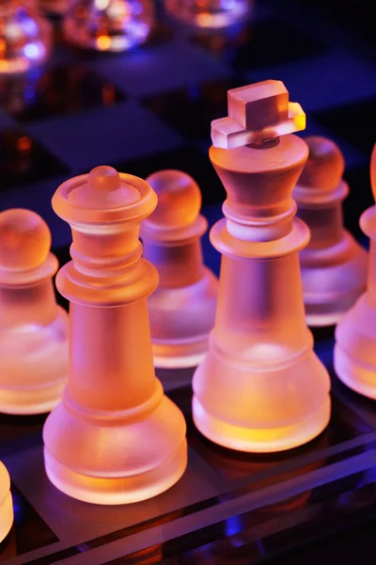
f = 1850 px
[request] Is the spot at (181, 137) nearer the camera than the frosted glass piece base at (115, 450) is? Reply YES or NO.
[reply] NO
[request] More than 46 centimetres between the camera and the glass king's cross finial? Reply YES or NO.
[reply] NO
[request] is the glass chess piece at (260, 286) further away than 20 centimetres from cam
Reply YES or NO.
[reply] YES
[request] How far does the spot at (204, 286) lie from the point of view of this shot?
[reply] about 37.5 centimetres
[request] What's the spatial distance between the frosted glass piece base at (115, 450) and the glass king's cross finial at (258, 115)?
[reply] about 6.5 centimetres
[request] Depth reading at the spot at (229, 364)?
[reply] about 34.0 centimetres
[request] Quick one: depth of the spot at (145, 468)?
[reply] about 32.8 centimetres
